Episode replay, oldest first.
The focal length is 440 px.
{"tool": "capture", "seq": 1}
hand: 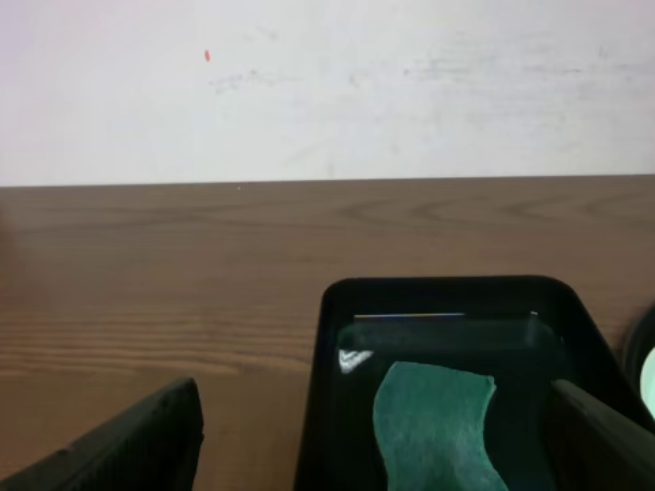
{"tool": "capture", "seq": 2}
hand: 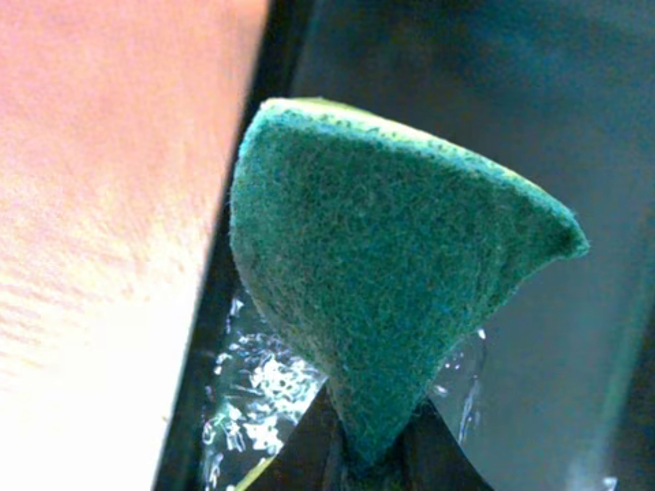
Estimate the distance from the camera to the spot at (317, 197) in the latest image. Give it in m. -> around 0.07 metres
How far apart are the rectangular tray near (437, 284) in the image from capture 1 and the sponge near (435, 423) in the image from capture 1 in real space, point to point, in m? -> around 0.12 metres
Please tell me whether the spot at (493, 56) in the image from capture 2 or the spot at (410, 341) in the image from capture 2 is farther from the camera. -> the spot at (493, 56) in the image from capture 2
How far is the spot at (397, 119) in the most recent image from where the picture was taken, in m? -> around 0.18 metres
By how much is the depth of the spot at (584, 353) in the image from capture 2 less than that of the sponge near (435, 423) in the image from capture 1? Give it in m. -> 0.06 metres
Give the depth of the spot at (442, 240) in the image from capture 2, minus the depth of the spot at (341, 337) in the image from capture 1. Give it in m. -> -0.27 metres
